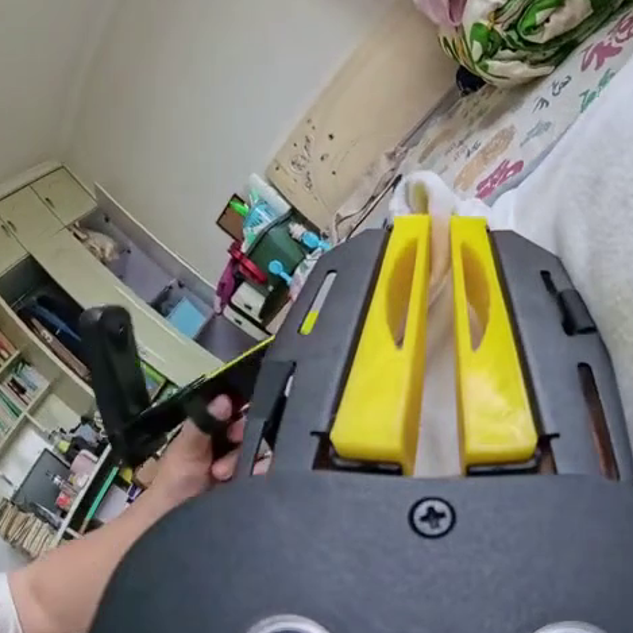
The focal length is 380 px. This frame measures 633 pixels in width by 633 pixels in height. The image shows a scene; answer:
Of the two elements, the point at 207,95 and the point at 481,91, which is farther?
the point at 207,95

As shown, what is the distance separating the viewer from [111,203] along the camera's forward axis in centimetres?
397.7

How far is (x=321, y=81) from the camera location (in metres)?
2.527

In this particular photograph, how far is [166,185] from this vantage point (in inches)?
141.51

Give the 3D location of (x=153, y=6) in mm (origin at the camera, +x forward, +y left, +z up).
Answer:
(2554, 1664, 2479)

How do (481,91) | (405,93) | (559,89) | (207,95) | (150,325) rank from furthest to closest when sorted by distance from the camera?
(150,325) > (207,95) > (405,93) > (481,91) > (559,89)

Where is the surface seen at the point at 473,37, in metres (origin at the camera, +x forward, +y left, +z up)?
(0.903, -0.446, 0.871)

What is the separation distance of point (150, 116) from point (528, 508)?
3992mm

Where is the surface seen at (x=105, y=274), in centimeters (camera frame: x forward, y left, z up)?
(392.3, 228.1, 32.8)

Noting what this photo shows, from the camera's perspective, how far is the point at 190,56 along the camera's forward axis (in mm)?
2717

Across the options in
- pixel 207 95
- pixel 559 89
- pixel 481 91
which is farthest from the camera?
pixel 207 95

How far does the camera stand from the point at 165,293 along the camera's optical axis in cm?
432.8

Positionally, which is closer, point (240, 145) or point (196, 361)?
point (240, 145)

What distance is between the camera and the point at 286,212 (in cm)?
328.1

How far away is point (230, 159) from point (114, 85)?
60.11 inches

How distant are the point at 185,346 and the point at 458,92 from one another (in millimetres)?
3525

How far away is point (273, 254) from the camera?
128.22 inches

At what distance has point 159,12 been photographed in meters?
2.569

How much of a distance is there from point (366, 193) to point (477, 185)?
1.702 metres

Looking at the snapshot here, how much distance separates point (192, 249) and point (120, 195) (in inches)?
40.14

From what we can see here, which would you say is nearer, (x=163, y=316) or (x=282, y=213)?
(x=282, y=213)

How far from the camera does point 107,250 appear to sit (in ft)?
13.486

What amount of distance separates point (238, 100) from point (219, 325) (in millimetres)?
2500
